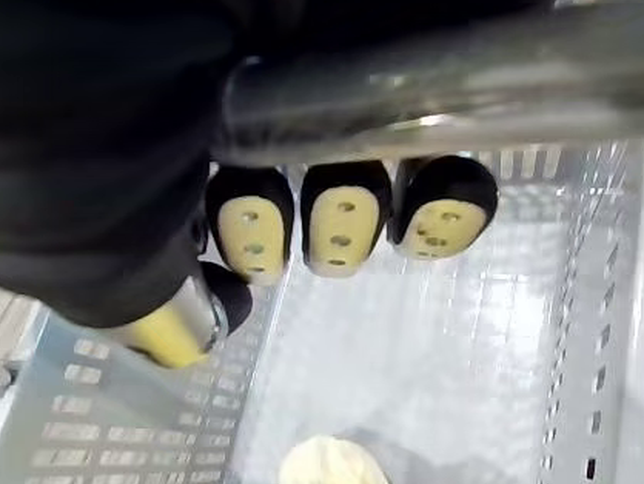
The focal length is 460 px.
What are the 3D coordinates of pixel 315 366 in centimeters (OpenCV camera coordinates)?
(-0.6, 10.4, 38.4)

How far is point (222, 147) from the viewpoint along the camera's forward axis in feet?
0.243

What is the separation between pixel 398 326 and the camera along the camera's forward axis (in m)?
0.376

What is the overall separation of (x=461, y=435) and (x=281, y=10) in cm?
32.9

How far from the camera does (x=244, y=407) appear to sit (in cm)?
38.3

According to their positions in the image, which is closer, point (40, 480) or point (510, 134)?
point (510, 134)

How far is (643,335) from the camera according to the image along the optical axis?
0.152 metres

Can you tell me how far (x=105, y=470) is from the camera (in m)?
0.260

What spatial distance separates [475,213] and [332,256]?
30 millimetres

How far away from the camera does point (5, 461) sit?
0.207 m

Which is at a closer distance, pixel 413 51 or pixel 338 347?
pixel 413 51

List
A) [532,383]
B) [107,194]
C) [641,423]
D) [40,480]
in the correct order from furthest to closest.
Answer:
[532,383], [40,480], [641,423], [107,194]

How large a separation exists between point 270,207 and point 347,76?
0.035 m

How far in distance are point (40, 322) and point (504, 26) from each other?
24.3 centimetres

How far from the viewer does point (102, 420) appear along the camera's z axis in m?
0.257

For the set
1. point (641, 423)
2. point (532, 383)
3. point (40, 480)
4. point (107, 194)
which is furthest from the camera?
point (532, 383)

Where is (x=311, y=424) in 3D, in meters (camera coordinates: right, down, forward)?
(-0.008, 0.146, 0.361)

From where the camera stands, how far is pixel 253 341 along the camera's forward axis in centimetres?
38.9

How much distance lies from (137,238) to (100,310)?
1.8 centimetres

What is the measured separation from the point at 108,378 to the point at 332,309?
0.202 meters

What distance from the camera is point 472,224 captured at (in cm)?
10.0

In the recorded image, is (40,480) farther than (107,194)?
Yes

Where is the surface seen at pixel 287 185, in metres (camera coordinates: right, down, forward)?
(-0.007, -0.011, 0.096)
